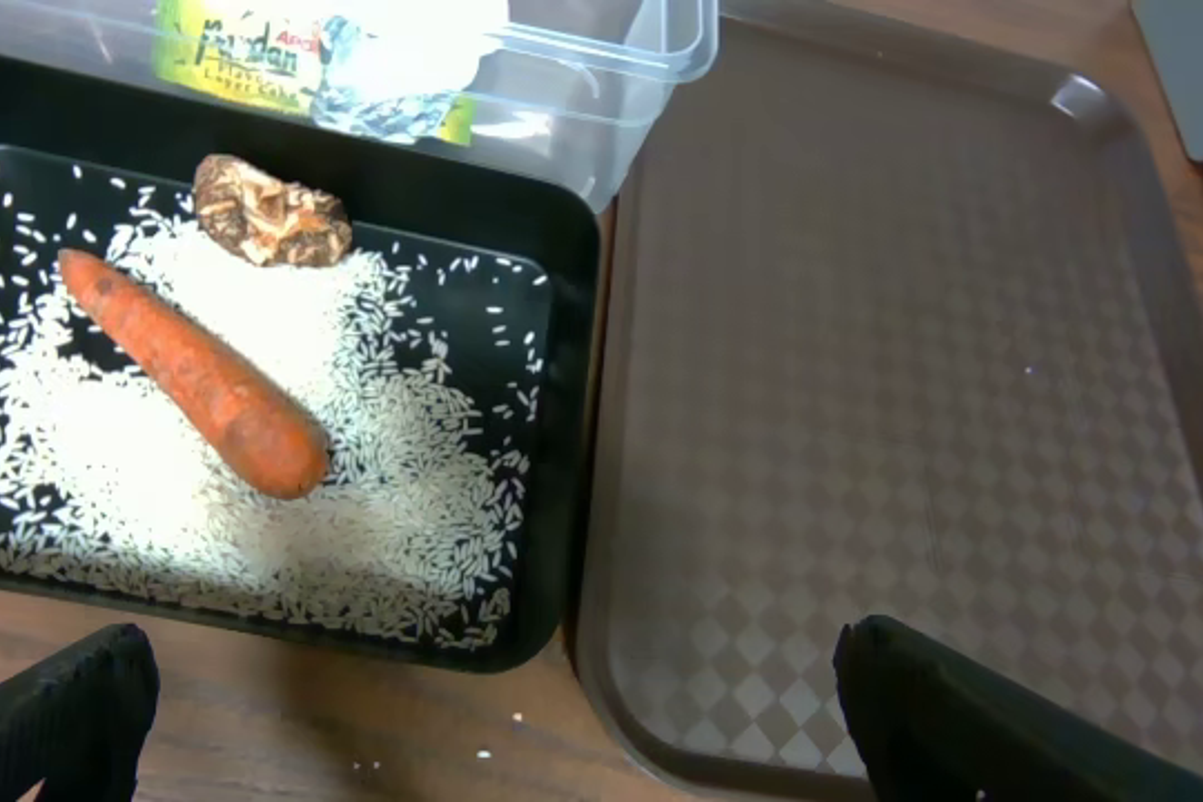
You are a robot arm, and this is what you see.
Prompt: width check, the carrot at (263, 435) vs 0.054 m: is it wider
Response: no

